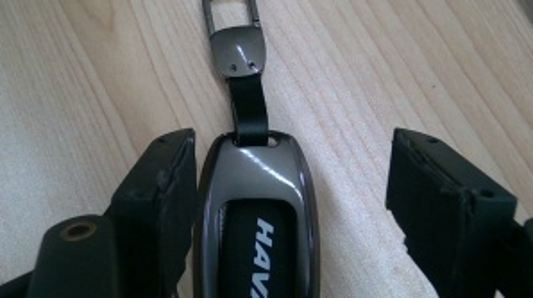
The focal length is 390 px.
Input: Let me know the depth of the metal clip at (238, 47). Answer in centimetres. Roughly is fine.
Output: Estimated at 15 centimetres.
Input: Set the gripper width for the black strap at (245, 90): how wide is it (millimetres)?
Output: Probably around 11 millimetres.
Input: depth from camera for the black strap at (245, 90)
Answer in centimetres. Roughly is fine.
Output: Maybe 14 centimetres.
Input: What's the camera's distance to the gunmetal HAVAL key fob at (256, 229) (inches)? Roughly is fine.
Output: Depth: 5 inches.
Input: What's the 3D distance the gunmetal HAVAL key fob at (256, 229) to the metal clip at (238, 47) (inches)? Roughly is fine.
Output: Somewhere around 3 inches.
